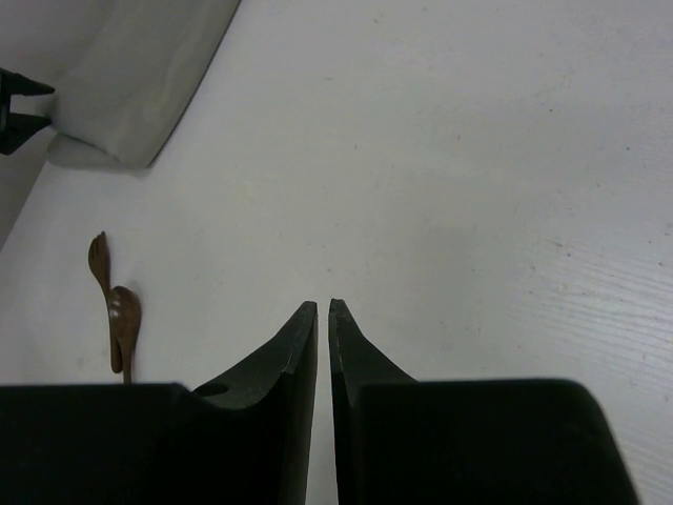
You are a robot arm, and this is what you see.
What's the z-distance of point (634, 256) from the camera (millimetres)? 230 mm
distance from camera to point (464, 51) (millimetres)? 311 mm
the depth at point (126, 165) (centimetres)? 42.1 cm
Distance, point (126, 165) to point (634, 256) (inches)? 17.2 in
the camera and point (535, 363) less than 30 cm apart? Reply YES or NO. YES
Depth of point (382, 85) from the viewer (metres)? 0.338 m
